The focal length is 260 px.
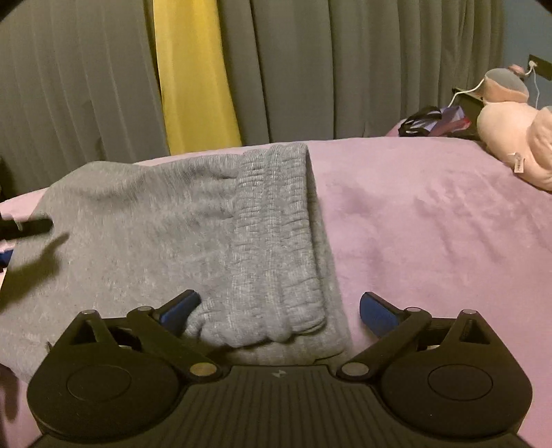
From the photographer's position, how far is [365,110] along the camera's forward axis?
1.042m

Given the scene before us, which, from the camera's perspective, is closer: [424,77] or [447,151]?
[447,151]

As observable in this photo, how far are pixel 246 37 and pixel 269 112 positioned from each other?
340 millimetres

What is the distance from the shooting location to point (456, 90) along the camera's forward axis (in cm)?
89.3

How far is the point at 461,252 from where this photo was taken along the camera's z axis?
20.7 centimetres

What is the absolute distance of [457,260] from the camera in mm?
201

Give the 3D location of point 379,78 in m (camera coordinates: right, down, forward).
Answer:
(0.451, -0.728, 0.946)

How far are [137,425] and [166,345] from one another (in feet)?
0.105

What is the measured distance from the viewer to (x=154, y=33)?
2.207 feet

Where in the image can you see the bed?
[431, 221]

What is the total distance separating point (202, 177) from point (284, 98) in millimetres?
937

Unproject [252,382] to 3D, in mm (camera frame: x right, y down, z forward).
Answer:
(-7, 34, 54)

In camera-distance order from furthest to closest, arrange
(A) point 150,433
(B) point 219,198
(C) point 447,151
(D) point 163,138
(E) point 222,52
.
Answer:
1. (D) point 163,138
2. (E) point 222,52
3. (C) point 447,151
4. (B) point 219,198
5. (A) point 150,433

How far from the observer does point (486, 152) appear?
1.279 ft

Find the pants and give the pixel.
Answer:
[193, 234]

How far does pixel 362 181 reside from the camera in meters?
0.312

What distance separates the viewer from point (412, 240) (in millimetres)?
224

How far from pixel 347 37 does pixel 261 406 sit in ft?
3.851

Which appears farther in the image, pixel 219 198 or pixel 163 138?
pixel 163 138
